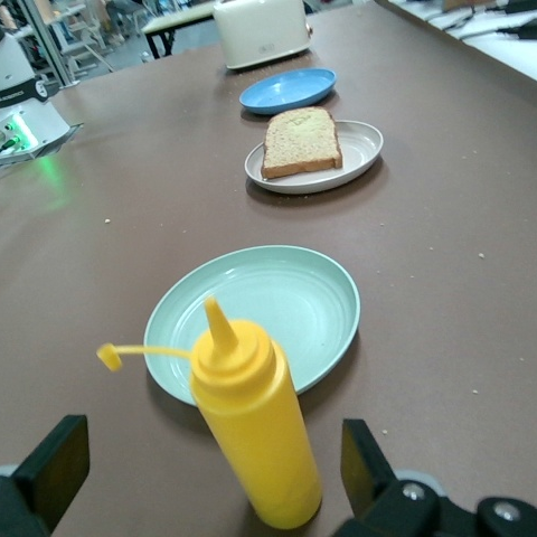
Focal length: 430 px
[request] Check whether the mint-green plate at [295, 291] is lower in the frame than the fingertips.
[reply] No.
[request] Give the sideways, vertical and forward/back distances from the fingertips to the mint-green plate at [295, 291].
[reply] Right: 6.0 cm, up: 0.8 cm, forward: 26.6 cm.
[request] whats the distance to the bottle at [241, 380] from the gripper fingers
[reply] Around 2.3 cm.
